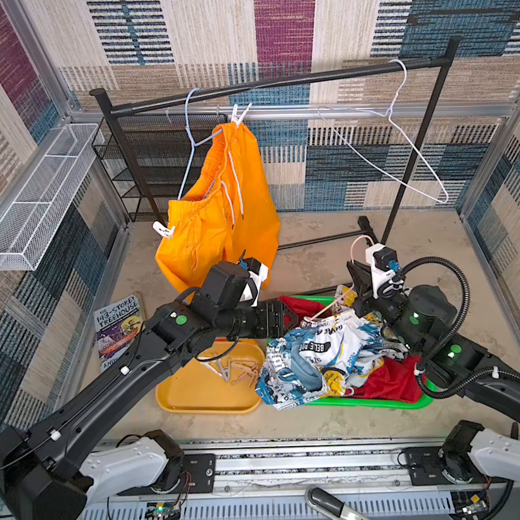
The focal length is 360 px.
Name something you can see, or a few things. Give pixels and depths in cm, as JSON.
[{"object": "white wire mesh basket", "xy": [21, 237], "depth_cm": 72.1}, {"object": "aluminium base rail", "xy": [378, 481], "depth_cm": 74.2}]
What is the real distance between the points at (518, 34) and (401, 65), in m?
0.429
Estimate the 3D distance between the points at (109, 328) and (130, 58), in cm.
67.8
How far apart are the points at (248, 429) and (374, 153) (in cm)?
84.2
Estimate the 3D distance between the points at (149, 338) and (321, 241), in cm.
74.2
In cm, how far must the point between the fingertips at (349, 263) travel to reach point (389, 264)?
14.4
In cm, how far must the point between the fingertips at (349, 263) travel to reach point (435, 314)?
22.7
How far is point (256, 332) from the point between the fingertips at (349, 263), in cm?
23.3
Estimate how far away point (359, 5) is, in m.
0.778
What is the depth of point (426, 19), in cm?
80.5
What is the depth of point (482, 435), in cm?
64.7
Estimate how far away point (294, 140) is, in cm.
106.0
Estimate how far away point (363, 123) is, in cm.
102.0
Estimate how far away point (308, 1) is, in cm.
76.9
